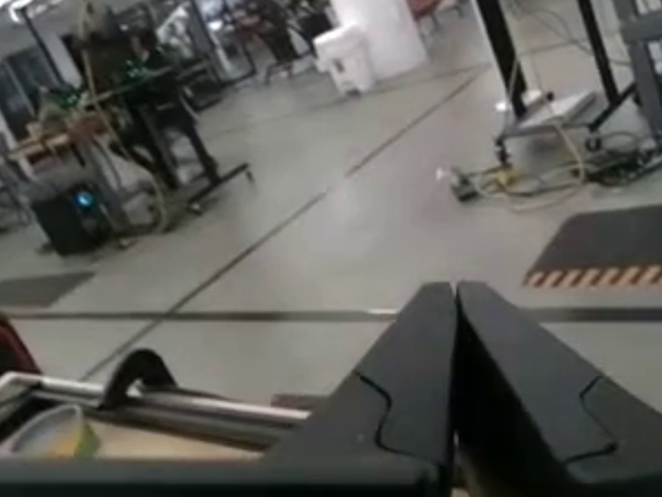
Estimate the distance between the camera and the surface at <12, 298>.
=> around 5.14 meters
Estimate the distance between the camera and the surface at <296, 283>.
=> around 3.39 meters
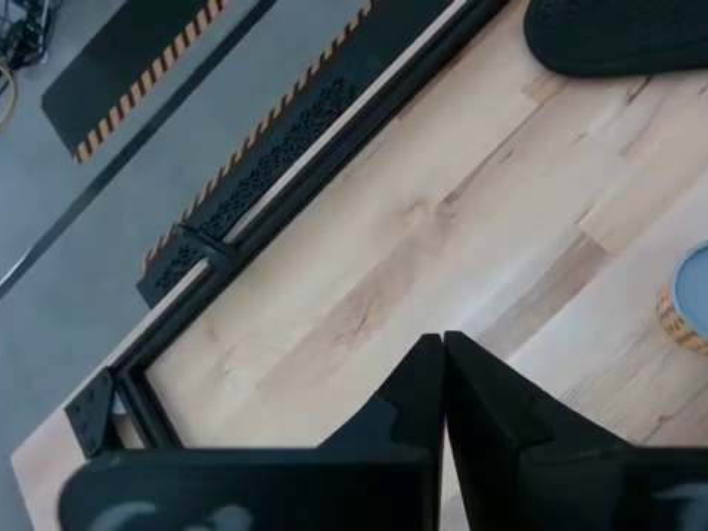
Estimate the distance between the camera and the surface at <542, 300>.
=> around 0.35 meters
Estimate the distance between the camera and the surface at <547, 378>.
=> around 0.33 meters
